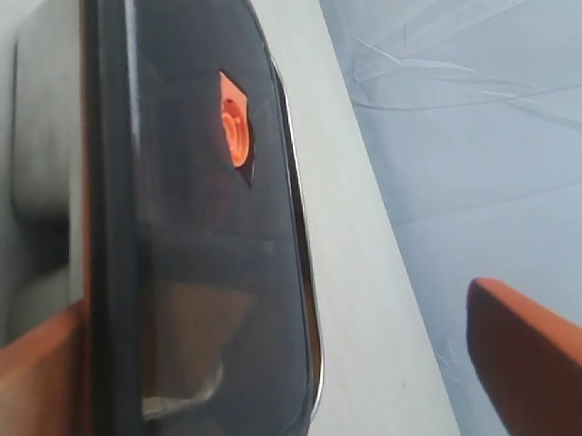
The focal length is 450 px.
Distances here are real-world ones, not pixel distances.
| Euclidean distance pixel 449,166 to pixel 494,73 | 142 mm |
| camera range to pixel 459,30 | 619 mm |
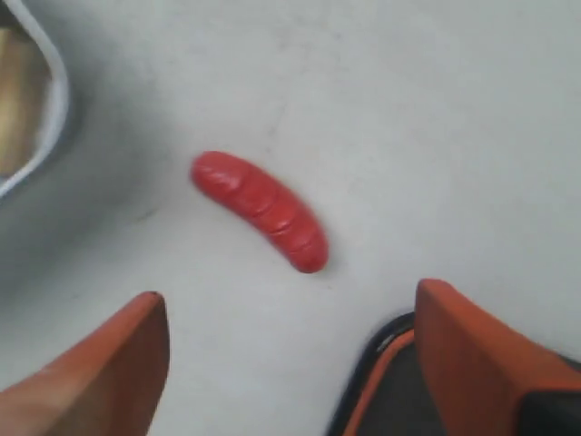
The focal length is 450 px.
| Euclidean distance pixel 448,59 to pixel 472,54 | 15 mm |
| camera range to pixel 448,59 | 266 mm |
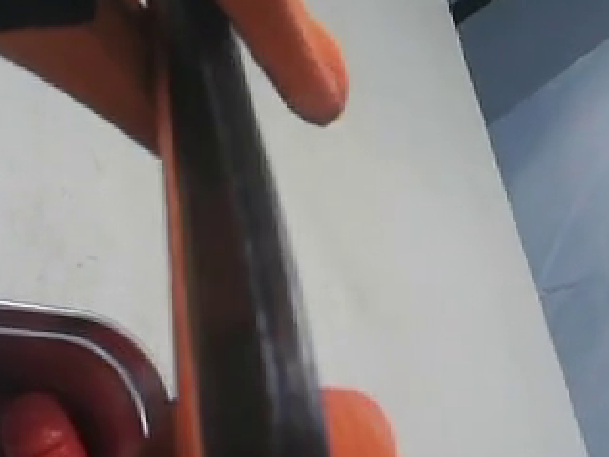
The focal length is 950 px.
| Euclidean distance pixel 467,222 to pixel 480,236 | 15 mm |
| camera range to pixel 396,249 | 614 mm |
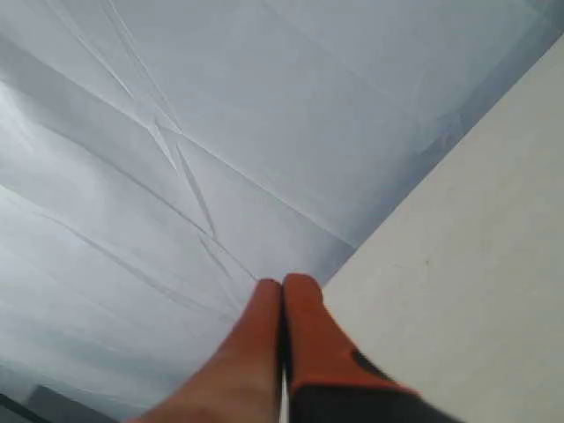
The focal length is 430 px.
| Euclidean distance pixel 187,190 to pixel 348,199 | 278 mm |
| camera range to pixel 360,206 | 753 mm |
